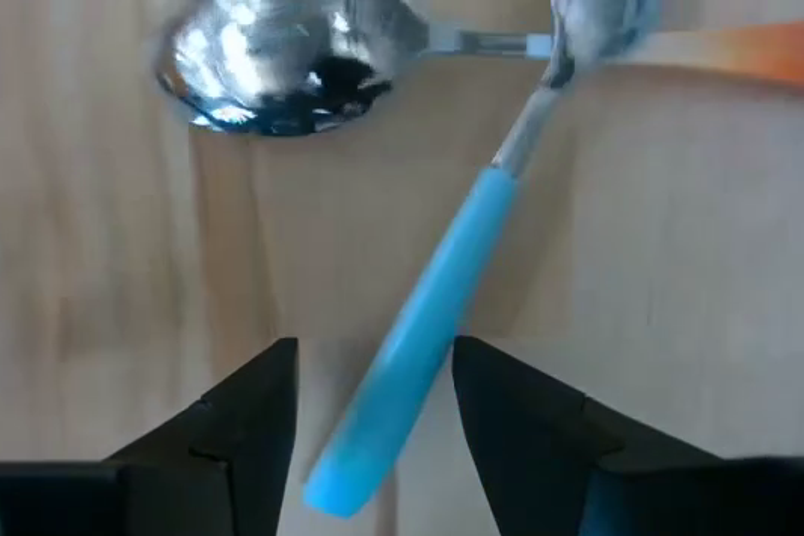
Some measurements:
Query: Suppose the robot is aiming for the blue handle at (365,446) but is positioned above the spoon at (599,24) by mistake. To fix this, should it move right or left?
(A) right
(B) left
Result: (B) left
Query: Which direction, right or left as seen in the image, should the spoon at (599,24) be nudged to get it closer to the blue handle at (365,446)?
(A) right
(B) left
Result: (B) left
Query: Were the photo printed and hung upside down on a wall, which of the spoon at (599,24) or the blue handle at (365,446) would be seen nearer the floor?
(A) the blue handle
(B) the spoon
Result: (B) the spoon
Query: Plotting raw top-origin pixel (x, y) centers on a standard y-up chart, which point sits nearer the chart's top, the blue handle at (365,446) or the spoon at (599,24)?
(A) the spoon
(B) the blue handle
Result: (B) the blue handle
